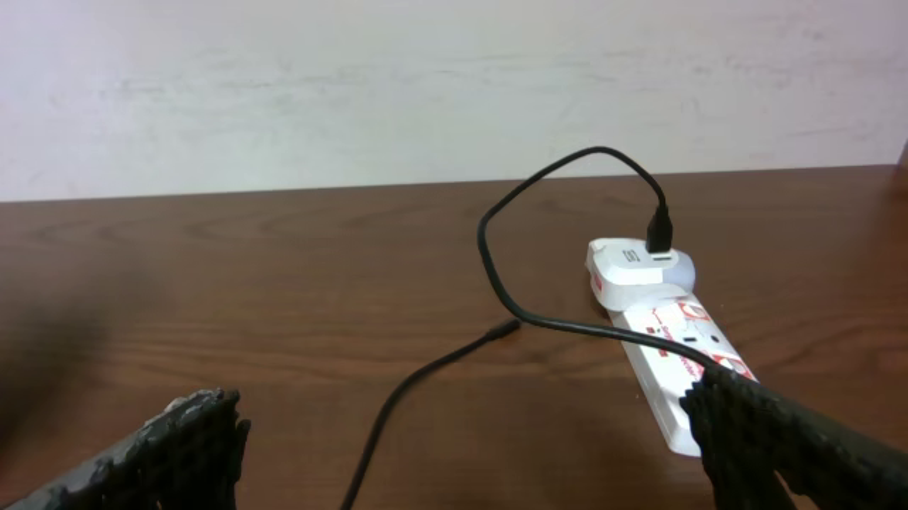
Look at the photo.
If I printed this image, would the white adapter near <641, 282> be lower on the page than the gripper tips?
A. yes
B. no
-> B
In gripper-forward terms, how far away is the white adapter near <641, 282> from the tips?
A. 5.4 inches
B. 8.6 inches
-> B
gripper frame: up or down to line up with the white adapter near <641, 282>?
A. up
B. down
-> B
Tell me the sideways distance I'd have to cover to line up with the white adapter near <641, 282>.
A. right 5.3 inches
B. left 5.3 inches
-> A
